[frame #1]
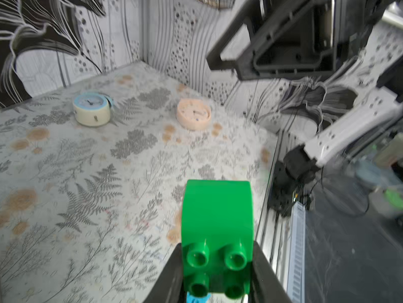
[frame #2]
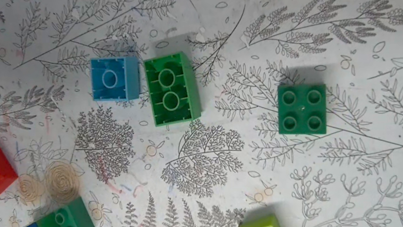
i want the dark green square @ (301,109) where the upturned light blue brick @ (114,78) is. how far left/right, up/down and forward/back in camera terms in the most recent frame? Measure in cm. left by 14; up by 2; forward by 4
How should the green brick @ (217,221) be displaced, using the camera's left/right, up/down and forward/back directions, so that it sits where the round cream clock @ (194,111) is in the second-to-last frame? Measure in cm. left by 8; up by 17; forward by 56
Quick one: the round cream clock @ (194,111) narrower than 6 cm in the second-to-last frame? No.
